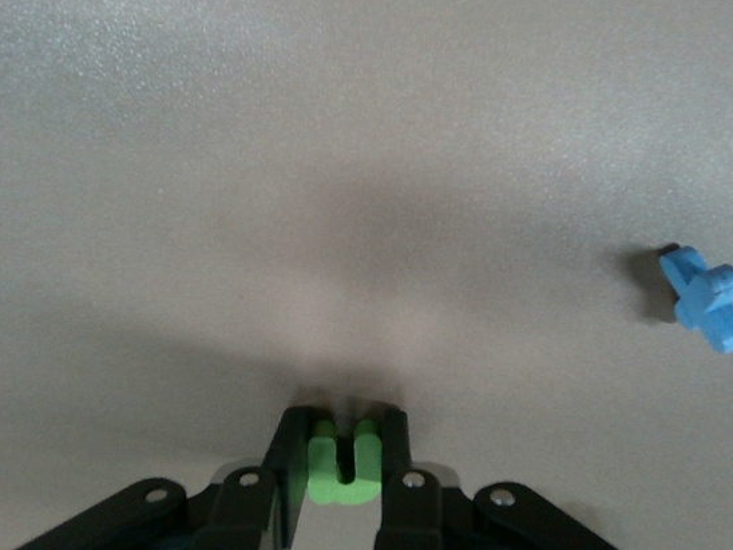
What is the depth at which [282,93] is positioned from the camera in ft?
0.428

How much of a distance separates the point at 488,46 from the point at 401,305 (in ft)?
0.236

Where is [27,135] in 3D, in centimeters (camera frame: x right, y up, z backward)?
(-8.6, 3.6, -13.2)

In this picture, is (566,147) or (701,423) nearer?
(566,147)

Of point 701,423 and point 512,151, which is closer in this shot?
point 512,151

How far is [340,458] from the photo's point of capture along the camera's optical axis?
15.8 centimetres

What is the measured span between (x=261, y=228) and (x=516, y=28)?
8.3cm

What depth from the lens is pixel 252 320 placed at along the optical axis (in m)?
0.147

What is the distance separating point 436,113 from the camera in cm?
13.3

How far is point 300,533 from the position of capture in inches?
6.57

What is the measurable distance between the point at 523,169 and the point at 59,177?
122mm

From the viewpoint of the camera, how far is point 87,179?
135mm

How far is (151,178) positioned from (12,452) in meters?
0.095

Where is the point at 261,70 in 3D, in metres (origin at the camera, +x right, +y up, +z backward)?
(-0.026, 0.051, -0.129)

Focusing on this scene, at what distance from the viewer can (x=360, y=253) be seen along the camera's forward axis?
0.467 feet

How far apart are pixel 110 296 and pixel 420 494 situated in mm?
98

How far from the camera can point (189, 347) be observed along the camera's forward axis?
149 millimetres

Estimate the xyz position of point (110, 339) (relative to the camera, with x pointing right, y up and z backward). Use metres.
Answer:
(-0.072, -0.018, -0.148)

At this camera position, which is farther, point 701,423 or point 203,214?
point 701,423

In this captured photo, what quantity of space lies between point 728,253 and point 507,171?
69mm

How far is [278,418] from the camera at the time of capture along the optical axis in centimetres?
15.6
